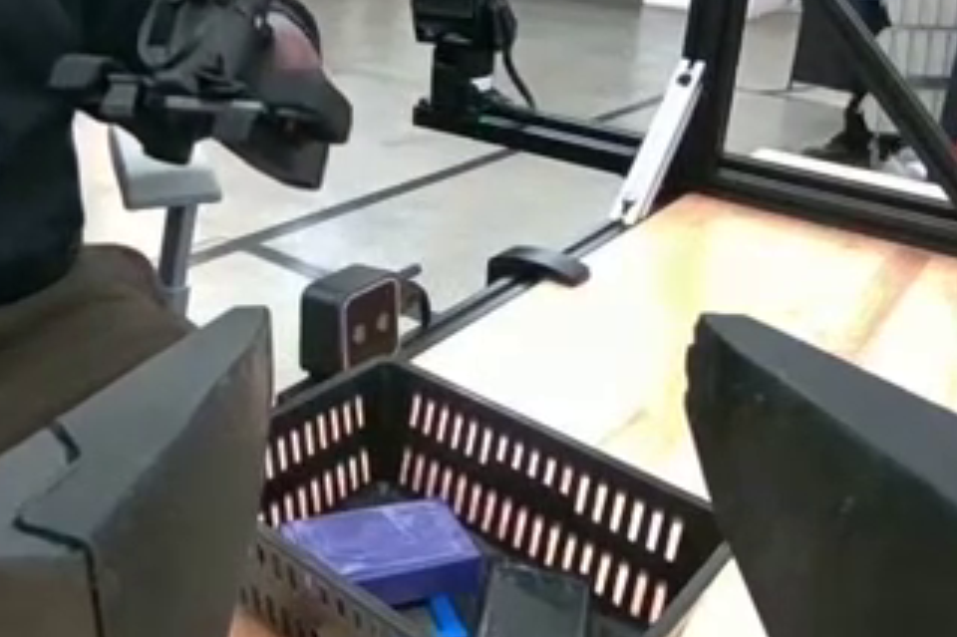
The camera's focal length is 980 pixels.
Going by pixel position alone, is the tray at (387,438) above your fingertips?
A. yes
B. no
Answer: B.
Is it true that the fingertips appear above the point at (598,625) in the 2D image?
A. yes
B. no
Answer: A.
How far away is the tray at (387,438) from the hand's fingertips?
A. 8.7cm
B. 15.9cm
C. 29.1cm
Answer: C.
